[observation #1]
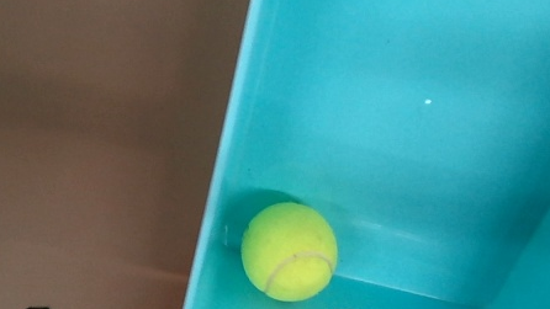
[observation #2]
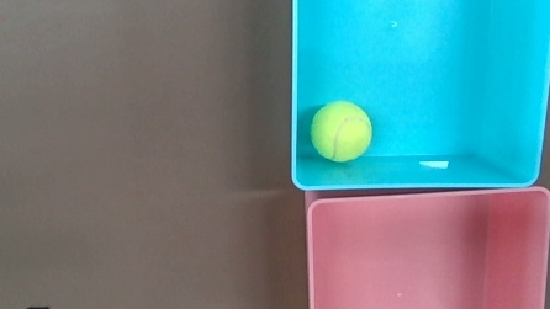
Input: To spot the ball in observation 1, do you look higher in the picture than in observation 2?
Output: No.
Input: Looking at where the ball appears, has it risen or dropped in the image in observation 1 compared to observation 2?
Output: Dropped.
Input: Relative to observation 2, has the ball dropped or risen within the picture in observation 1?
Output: Dropped.
